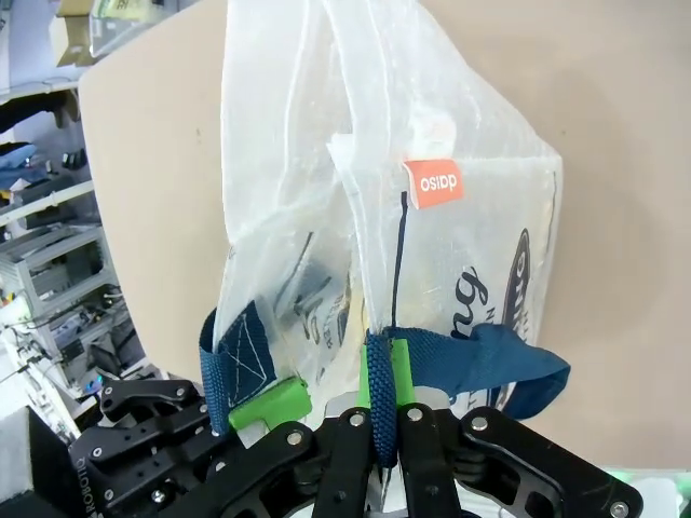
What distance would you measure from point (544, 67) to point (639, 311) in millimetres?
236

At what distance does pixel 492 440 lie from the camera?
8.4 cm

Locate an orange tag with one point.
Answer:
(434, 183)

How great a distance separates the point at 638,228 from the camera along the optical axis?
27.2 centimetres

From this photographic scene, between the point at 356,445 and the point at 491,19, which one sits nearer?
the point at 356,445

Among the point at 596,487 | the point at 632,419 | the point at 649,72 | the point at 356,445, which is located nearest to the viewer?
the point at 596,487

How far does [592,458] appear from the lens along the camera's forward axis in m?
0.348

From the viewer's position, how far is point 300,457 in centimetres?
8.7

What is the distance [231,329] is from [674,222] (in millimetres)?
357

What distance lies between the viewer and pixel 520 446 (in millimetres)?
81

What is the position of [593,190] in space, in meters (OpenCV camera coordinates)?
(0.220, -0.069, 0.287)

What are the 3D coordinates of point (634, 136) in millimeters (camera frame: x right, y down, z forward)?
(249, -112, 251)

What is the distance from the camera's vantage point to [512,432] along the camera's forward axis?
8.6cm

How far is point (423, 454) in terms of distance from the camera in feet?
0.265

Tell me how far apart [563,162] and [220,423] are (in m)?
0.321

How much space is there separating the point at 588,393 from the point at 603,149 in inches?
9.50

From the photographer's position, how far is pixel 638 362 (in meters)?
0.299

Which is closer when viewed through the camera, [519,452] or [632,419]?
[519,452]
